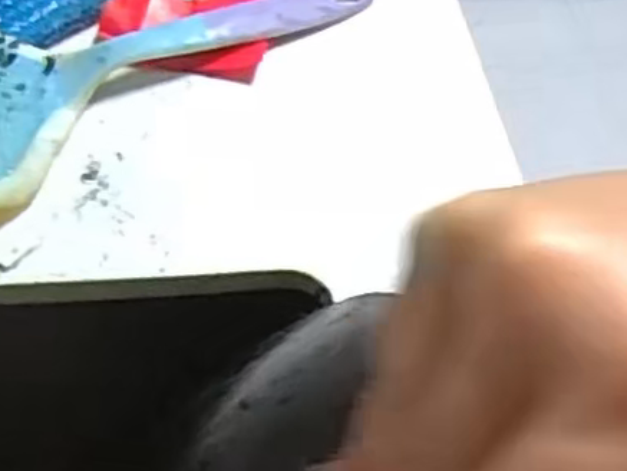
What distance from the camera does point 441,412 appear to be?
0.171 meters

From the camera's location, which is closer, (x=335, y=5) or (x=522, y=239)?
(x=522, y=239)

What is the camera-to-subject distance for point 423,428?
6.90 inches

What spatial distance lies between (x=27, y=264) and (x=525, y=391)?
26.1 cm

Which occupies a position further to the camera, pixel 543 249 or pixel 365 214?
pixel 365 214

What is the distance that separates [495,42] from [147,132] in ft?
5.314

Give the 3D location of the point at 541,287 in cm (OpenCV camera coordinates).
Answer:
(3.6, 0.8, 15.3)

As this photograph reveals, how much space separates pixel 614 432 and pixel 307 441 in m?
0.126

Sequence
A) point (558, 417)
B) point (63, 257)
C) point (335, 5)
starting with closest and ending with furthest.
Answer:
point (558, 417)
point (63, 257)
point (335, 5)

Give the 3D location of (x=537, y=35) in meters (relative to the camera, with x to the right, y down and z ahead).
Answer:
(0.456, -0.410, 1.960)

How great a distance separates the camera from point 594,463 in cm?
14.3

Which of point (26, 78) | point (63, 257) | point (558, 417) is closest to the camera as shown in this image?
point (558, 417)

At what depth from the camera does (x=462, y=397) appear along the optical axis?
0.167 meters

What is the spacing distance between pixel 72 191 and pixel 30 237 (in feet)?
0.096

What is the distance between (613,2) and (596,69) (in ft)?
0.485

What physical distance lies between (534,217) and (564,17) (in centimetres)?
192.6

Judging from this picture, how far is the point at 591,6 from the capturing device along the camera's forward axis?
1988 mm

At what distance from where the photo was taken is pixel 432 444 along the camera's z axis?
0.172 metres

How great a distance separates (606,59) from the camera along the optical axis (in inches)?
78.37

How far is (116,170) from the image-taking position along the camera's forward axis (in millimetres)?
408

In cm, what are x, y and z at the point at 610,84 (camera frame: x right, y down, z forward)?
(61.0, -31.2, 198.6)

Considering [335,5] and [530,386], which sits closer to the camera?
[530,386]

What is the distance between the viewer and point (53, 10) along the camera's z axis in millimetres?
441
